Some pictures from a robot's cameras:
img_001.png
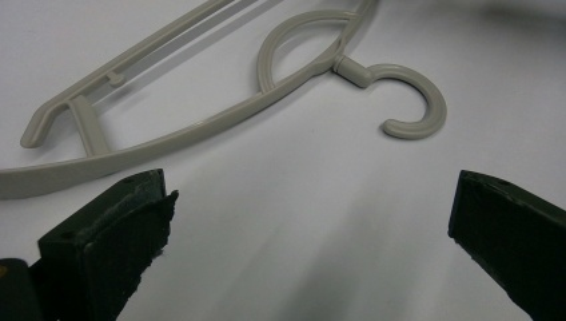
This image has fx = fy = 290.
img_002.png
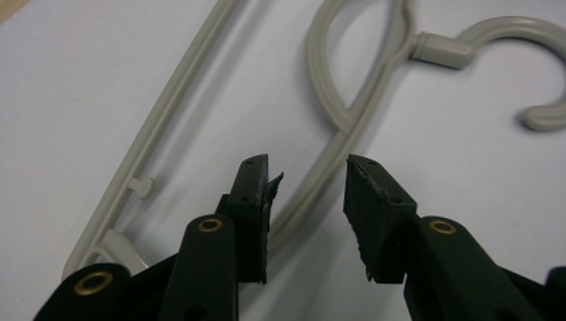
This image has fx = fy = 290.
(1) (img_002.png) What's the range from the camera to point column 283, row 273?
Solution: 4.9 inches
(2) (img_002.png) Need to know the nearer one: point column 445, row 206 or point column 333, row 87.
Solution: Point column 445, row 206
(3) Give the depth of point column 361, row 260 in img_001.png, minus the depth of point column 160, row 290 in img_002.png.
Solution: 3.2 inches
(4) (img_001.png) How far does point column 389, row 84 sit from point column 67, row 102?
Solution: 8.9 inches
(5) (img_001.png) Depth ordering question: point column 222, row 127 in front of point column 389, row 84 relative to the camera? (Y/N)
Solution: Y
